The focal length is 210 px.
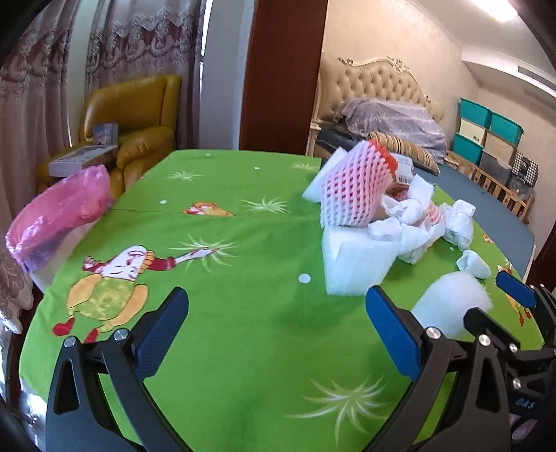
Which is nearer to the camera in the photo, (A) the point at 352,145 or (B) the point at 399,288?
(B) the point at 399,288

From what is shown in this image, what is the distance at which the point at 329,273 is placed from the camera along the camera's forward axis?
0.632 feet

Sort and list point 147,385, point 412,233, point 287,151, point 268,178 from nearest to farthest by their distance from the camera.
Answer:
1. point 147,385
2. point 412,233
3. point 268,178
4. point 287,151

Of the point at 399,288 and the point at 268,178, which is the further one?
the point at 268,178

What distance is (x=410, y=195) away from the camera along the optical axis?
0.256 m

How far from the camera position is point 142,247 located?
0.706 feet

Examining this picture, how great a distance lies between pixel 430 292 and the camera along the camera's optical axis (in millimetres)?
146

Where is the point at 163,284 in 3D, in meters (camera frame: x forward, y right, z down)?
(0.182, -0.112, 0.054)

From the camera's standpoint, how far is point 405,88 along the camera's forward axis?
1.743m

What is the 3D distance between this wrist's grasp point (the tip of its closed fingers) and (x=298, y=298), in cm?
6.9

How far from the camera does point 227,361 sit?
0.134m

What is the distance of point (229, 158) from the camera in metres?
0.473

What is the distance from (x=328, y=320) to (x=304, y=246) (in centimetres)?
9.9

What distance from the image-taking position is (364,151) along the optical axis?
21.6 centimetres

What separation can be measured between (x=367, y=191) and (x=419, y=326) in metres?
0.180

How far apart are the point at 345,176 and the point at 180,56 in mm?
1800

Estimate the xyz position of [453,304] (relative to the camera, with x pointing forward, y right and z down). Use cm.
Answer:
(11.7, 13.5, 5.9)

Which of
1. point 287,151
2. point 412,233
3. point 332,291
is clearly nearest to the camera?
point 332,291

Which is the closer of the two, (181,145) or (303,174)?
(303,174)

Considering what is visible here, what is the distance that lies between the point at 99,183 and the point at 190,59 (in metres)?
1.602

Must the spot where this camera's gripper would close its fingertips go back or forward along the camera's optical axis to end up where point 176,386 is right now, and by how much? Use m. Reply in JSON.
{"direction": "back", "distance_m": 0.021}

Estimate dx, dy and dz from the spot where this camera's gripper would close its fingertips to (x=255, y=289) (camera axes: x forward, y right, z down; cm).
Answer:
(6.2, -2.1, 2.1)

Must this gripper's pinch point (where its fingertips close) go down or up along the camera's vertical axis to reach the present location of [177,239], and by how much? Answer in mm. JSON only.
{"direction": "up", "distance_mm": 23}

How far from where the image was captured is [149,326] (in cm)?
7.0

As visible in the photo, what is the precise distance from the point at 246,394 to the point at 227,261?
134 millimetres

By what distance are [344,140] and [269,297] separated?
5.385ft

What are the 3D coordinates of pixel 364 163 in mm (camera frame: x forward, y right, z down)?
(216, 95, -72)
